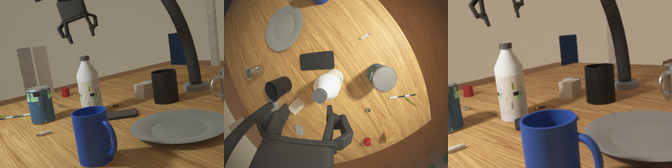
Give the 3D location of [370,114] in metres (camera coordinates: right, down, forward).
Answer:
(0.151, 0.132, 0.389)

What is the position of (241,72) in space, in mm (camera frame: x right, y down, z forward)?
(-701, -83, 471)

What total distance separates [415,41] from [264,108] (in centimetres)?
146.1

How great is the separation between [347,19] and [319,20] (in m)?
0.106

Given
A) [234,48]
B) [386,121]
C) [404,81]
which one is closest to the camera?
[404,81]

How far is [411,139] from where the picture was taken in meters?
1.121

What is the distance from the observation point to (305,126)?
0.469 metres

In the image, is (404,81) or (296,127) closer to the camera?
(404,81)

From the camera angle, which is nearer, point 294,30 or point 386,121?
point 294,30

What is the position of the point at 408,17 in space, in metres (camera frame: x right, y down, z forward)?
(0.841, -0.771, 0.704)

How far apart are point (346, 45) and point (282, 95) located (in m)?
0.319

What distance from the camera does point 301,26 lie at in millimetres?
319

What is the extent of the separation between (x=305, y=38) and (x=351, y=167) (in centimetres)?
231.2

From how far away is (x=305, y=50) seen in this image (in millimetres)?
359

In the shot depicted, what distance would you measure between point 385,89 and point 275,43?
0.474m

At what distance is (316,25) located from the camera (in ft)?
1.064

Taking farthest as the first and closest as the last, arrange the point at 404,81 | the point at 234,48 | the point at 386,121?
the point at 234,48 → the point at 386,121 → the point at 404,81

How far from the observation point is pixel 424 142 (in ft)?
3.611

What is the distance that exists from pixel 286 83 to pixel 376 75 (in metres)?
0.344

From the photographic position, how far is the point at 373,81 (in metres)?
0.244

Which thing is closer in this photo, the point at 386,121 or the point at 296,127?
the point at 386,121

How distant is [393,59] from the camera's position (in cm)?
31.4

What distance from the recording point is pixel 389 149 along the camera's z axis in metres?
1.232
